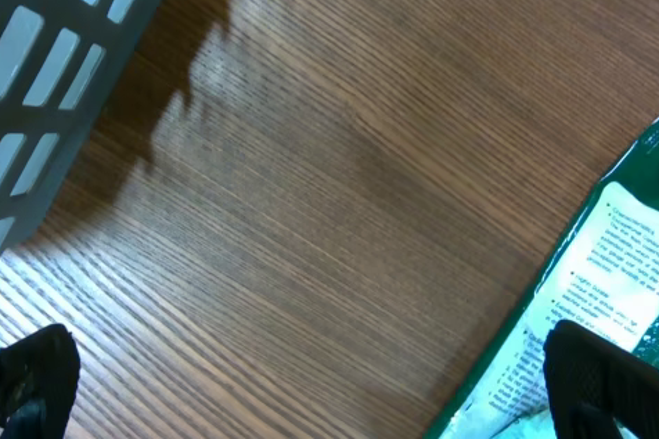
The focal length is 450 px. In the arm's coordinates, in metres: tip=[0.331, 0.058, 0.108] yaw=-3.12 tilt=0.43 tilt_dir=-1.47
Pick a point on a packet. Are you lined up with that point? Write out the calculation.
Packet: at (645, 277)
Where the gripper would land: (320, 254)
Offset right in the picture ≈ 0.144 m
Offset up in the picture ≈ -0.006 m
Picture right, in the arm's axes = (cos(yaw), sin(yaw)) = (cos(-3.12), sin(-3.12)) = (-1.000, -0.022)
Picture up, in the arm's axes = (-sin(yaw), cos(yaw)) = (0.022, -1.000)
Move = offset right · picture right + offset up · picture up = 0.144 · (-1.000, -0.022) + (-0.006) · (0.022, -1.000) = (-0.144, 0.003) m
New position = tip + move = (0.331, 0.058) + (-0.144, 0.003) = (0.187, 0.061) m
Length of the move = √((-0.144)² + 0.003²) = 0.144 m
Lined up (within 0.02 m)? 0.144 ≥ 0.02, so no
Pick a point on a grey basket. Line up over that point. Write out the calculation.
Grey basket: at (8, 18)
Where the gripper would land: (320, 254)
Offset right in the picture ≈ -0.086 m
Offset up in the picture ≈ 0.079 m
Picture right, in the arm's axes = (cos(yaw), sin(yaw)) = (cos(-3.12), sin(-3.12)) = (-1.000, -0.022)
Picture up, in the arm's axes = (-sin(yaw), cos(yaw)) = (0.022, -1.000)
Move = offset right · picture right + offset up · picture up = -0.086 · (-1.000, -0.022) + 0.079 · (0.022, -1.000) = (0.088, -0.077) m
New position = tip + move = (0.331, 0.058) + (0.088, -0.077) = (0.419, -0.019) m
Length of the move = √(0.088² + (-0.077)²) = 0.117 m
Already lined up (within 0.02 m)? 0.117 ≥ 0.02, so no
